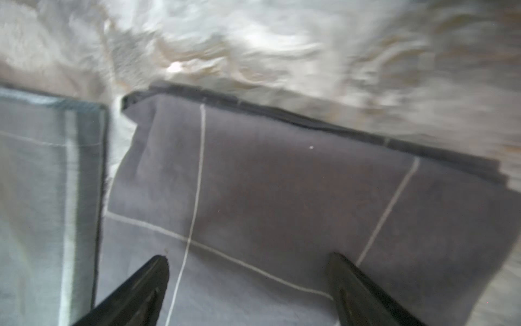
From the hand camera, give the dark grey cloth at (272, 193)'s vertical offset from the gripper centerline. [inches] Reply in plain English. 1.1 inches up in the wrist view.
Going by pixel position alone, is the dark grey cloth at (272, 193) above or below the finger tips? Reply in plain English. The dark grey cloth at (272, 193) appears above the finger tips in the camera image.
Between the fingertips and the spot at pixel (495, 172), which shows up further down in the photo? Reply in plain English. In the photo, the fingertips appear further down.
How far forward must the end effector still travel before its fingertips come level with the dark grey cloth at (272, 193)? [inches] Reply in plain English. Around 0.9 inches forward.
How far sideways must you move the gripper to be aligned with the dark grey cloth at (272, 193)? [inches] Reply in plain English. Estimate: 0.4 inches right.
